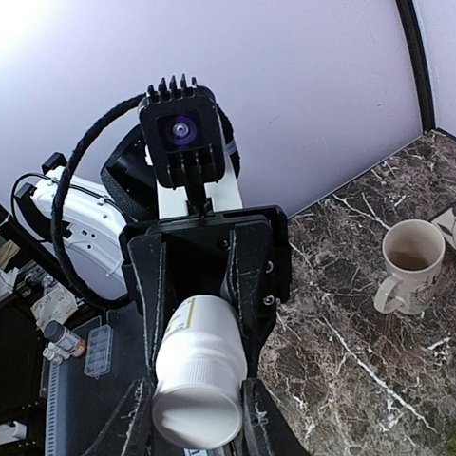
(1) If the white cap @ (197,413) slides right in the image, does the sideways gap between it and the mug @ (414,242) get smaller?
(A) yes (B) no
Solution: A
(2) If pixel size alone were used to judge real size, would that method overestimate or underestimate the white cap @ (197,413) relative to the mug?
(A) overestimate (B) underestimate
Solution: A
(3) An arrow in the image starts at the white bottle @ (200,363) and ends at the mug. Ignoring vertical movement, which way does it point, left or right?
(A) right (B) left
Solution: A
(4) If the white cap @ (197,413) and the mug were towed in a line straight toward the camera, would the white cap @ (197,413) be in front?
(A) no (B) yes
Solution: B
